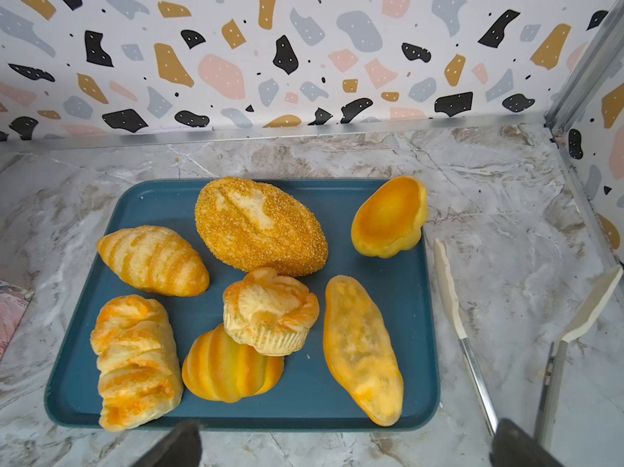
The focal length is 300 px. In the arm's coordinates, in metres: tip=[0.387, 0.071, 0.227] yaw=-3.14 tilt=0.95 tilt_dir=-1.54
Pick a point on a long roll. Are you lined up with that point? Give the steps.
Long roll: at (362, 346)
Where the gripper would land if lowered vertically: (352, 434)
Offset right in the image ≈ 0.010 m
Offset up in the image ≈ 0.065 m
Image right, in the arm's axes = (cos(yaw), sin(yaw)) = (cos(-3.14), sin(-3.14)) = (-1.000, -0.002)
Image up, in the arm's axes = (-sin(yaw), cos(yaw)) = (0.002, -1.000)
Move = offset right × image right + offset up × image up = 0.010 × (-1.000, -0.002) + 0.065 × (0.002, -1.000) = (-0.010, -0.065) m
New position = tip + move = (0.387, 0.071) + (-0.010, -0.065) = (0.377, 0.006) m
Length of the move = √((-0.010)² + (-0.065)²) = 0.066 m
Lined up (within 0.02 m)? 0.066 ≥ 0.02, so no
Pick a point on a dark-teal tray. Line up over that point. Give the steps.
Dark-teal tray: at (415, 324)
Where the gripper would land if lowered vertically: (352, 434)
Offset right in the image ≈ 0.069 m
Offset up in the image ≈ 0.096 m
Image right, in the arm's axes = (cos(yaw), sin(yaw)) = (cos(-3.14), sin(-3.14)) = (-1.000, -0.002)
Image up, in the arm's axes = (-sin(yaw), cos(yaw)) = (0.002, -1.000)
Move = offset right × image right + offset up × image up = 0.069 × (-1.000, -0.002) + 0.096 × (0.002, -1.000) = (-0.069, -0.096) m
New position = tip + move = (0.387, 0.071) + (-0.069, -0.096) = (0.318, -0.025) m
Length of the move = √((-0.069)² + (-0.096)²) = 0.118 m
Lined up before moving (within 0.02 m)? 0.118 ≥ 0.02, so no
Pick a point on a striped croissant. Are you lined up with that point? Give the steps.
Striped croissant: at (151, 259)
Where the gripper would land if lowered vertically: (352, 434)
Offset right in the image ≈ -0.201 m
Offset up in the image ≈ 0.148 m
Image right, in the arm's axes = (cos(yaw), sin(yaw)) = (cos(-3.14), sin(-3.14)) = (-1.000, -0.002)
Image up, in the arm's axes = (-sin(yaw), cos(yaw)) = (0.002, -1.000)
Move = offset right × image right + offset up × image up = -0.201 × (-1.000, -0.002) + 0.148 × (0.002, -1.000) = (0.201, -0.148) m
New position = tip + move = (0.387, 0.071) + (0.201, -0.148) = (0.588, -0.077) m
Length of the move = √(0.201² + (-0.148)²) = 0.250 m
Lined up (within 0.02 m)? 0.250 ≥ 0.02, so no
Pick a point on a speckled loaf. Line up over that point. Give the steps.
Speckled loaf: at (260, 226)
Where the gripper would land if lowered vertically: (352, 434)
Offset right in the image ≈ -0.090 m
Offset up in the image ≈ 0.176 m
Image right, in the arm's axes = (cos(yaw), sin(yaw)) = (cos(-3.14), sin(-3.14)) = (-1.000, -0.002)
Image up, in the arm's axes = (-sin(yaw), cos(yaw)) = (0.002, -1.000)
Move = offset right × image right + offset up × image up = -0.090 × (-1.000, -0.002) + 0.176 × (0.002, -1.000) = (0.090, -0.176) m
New position = tip + move = (0.387, 0.071) + (0.090, -0.176) = (0.477, -0.105) m
Length of the move = √(0.090² + (-0.176)²) = 0.198 m
Lined up before moving (within 0.02 m)? 0.198 ≥ 0.02, so no
